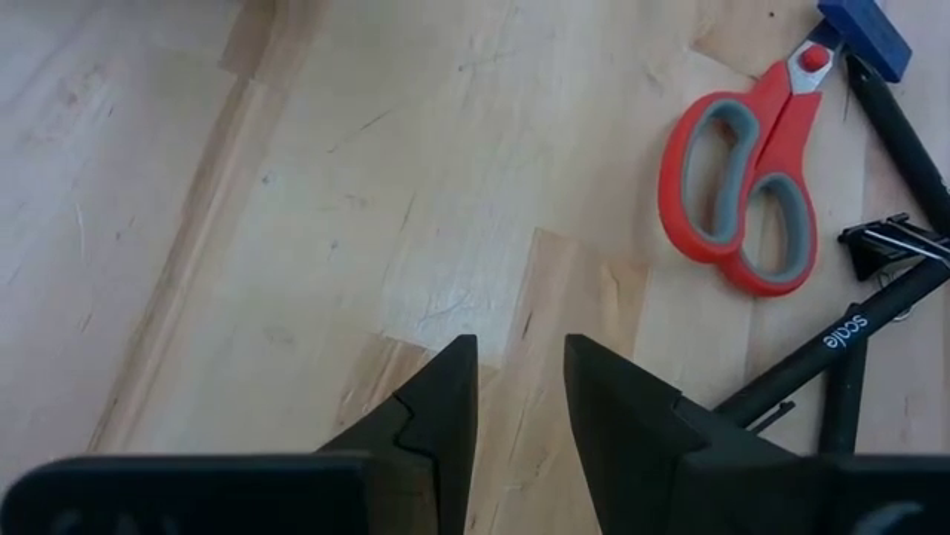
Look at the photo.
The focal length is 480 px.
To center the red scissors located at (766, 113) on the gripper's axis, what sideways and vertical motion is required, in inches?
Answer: right 3.9 in, up 2.0 in
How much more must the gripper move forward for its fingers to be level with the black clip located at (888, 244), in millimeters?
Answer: approximately 77 mm
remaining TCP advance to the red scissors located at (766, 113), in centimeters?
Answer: approximately 9.5 cm
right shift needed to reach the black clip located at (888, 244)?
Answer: yes
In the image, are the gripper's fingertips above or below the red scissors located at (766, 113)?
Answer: below
